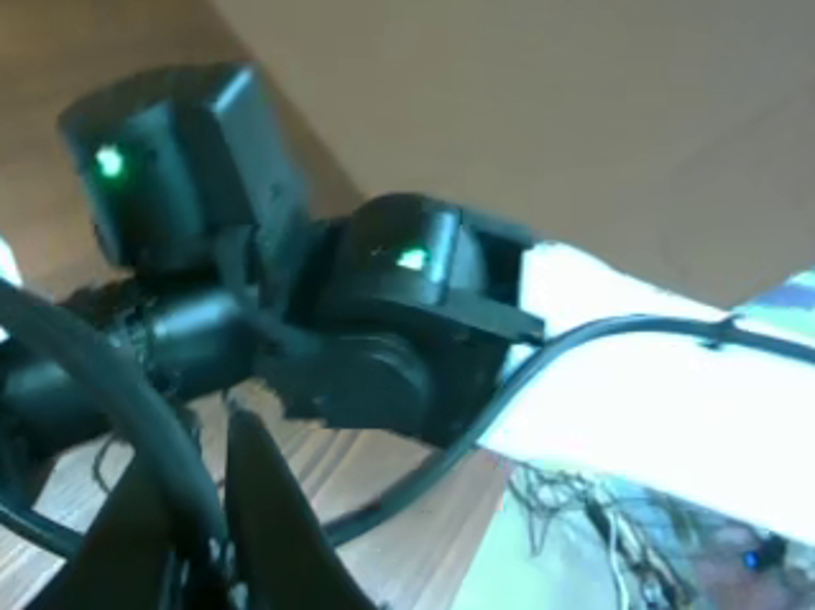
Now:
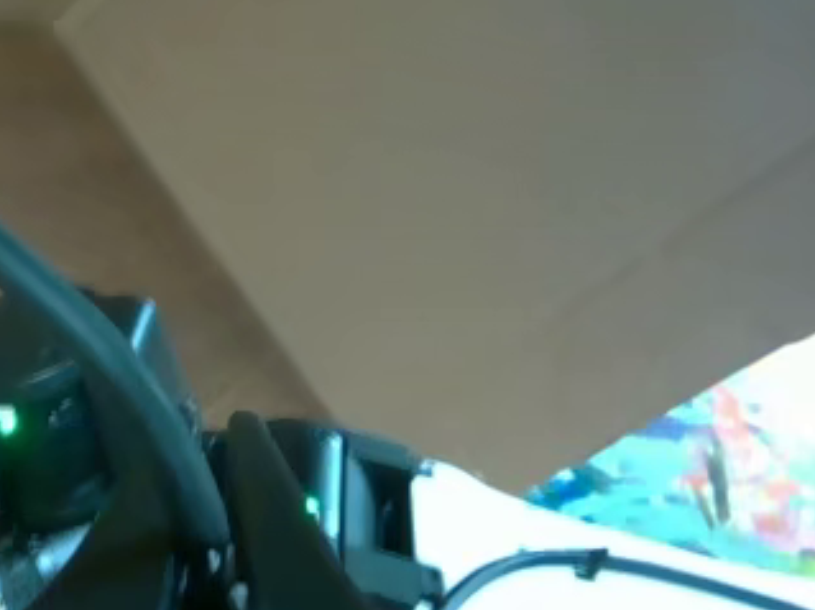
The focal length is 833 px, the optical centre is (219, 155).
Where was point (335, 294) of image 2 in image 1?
[437, 156]
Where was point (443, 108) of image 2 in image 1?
out of view
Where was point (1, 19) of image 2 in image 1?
out of view
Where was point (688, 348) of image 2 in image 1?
out of view
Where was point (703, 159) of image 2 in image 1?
out of view
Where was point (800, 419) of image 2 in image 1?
out of view
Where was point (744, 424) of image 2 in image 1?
out of view
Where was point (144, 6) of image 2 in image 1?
out of view
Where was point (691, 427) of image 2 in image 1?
out of view
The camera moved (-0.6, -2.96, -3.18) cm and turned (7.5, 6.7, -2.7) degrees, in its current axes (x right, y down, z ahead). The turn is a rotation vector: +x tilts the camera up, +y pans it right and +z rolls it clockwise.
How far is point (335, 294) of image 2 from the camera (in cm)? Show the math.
Same point in image 1: (437, 156)
Lens distortion: small
With the camera's turn undone = (437, 156) rotated by (-7.5, -6.7, 2.7) degrees = (334, 272)
Parallax in y = 272 − 294 = -22 px
Pixels from centre = 272 − 155 = 117 px
Depth = (focal length × move down − pixels from centre × move ahead) ÷ parallax = (833 × (-2.96) − 117 × (-3.18)) ÷ (-22) = (-2465.68 − (-372.06)) ÷ (-22) = -2093.62 ÷ (-22) = 95.2 cm
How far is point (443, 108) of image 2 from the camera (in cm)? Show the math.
Same point in image 1: out of view, so can't triangulate
Depth by eye ≈ 88.1 cm
